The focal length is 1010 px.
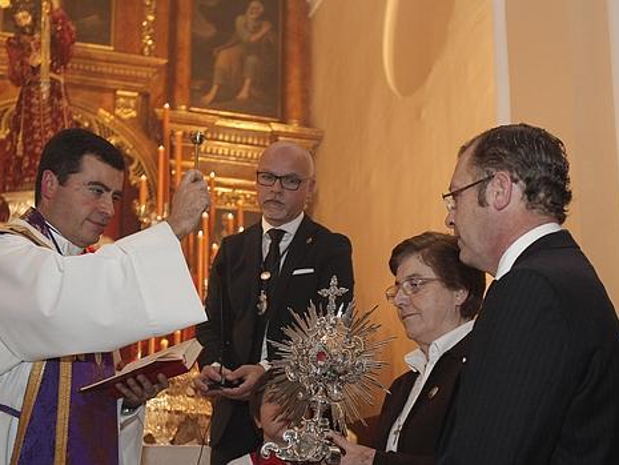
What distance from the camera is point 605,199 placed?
5.28 metres

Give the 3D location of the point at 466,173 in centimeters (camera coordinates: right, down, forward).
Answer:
(37, -14, 239)

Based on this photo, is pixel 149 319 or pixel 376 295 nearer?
pixel 149 319

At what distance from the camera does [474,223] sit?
2.38m

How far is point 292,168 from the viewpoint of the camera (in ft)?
14.6

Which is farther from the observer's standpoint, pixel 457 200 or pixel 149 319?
pixel 149 319

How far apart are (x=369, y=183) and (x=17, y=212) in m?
2.82

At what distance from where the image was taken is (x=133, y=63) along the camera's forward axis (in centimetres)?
876

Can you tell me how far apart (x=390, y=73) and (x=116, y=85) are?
95.4 inches

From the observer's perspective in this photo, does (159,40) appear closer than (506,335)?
No

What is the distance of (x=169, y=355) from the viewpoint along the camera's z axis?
298cm

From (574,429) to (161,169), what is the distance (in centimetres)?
616

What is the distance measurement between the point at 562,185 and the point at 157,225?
1395mm

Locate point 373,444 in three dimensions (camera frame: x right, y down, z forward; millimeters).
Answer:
(225, 745, 3553)

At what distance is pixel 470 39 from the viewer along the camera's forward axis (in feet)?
21.5

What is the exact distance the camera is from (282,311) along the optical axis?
4.31 metres

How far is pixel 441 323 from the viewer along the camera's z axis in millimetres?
3441

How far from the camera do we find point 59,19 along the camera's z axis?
791 centimetres

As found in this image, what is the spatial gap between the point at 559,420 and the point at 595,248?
3.31 metres

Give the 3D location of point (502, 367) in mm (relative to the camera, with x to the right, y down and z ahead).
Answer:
(386, 269, 2022)

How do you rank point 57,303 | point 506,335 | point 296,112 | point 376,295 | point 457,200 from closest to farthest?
point 506,335
point 457,200
point 57,303
point 376,295
point 296,112

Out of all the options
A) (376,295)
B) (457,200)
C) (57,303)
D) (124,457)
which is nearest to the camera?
(457,200)

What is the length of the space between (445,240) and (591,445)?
1566 mm
